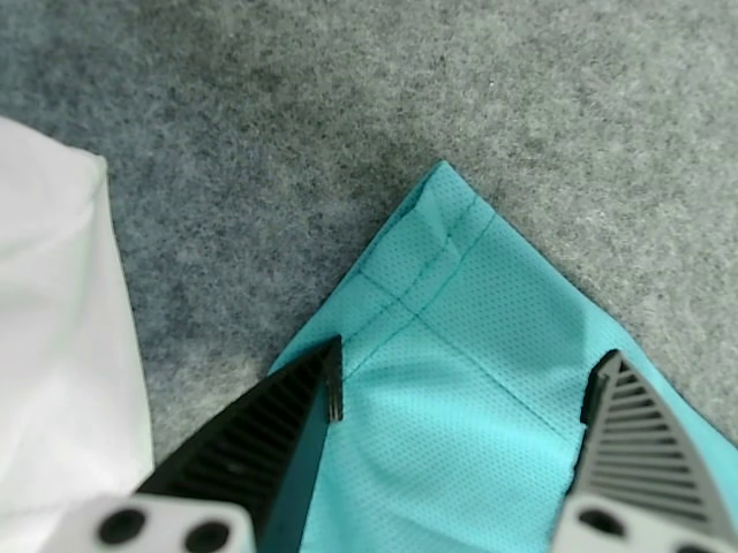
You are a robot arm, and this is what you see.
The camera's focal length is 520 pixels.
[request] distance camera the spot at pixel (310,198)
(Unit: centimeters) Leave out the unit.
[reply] 12.5
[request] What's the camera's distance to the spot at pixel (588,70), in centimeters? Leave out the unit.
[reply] 13.4
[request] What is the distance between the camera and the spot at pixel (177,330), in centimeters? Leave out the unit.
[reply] 12.2
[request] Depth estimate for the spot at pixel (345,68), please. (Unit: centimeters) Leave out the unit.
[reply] 12.3
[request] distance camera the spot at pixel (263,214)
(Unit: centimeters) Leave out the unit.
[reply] 12.3
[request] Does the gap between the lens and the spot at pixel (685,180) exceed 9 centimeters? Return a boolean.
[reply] true
